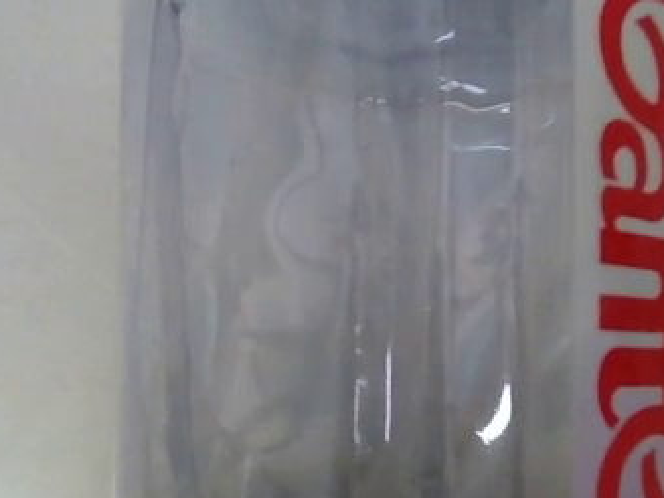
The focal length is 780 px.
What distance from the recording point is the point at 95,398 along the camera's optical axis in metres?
0.103

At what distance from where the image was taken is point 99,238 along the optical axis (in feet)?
0.349

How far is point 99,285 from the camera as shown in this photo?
4.15 inches

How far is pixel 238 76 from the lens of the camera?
0.365 ft

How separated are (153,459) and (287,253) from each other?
32 millimetres

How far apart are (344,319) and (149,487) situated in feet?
0.110

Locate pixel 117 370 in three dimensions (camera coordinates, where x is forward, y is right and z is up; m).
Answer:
(0.105, -0.028, -0.016)

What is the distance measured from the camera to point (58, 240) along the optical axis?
0.351 ft

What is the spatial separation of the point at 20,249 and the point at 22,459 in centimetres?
2.8

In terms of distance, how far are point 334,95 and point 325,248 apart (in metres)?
0.022

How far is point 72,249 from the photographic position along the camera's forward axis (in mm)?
106

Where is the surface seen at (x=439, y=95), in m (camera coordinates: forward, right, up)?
(0.103, 0.014, 0.020)

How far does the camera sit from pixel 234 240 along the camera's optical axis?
0.348 ft

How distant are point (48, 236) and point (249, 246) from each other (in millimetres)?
27

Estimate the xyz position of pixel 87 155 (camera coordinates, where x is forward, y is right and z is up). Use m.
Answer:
(0.108, -0.033, 0.012)

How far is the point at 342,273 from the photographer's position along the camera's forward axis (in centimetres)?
9.9

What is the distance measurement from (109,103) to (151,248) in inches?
0.82

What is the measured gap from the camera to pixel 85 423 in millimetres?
103
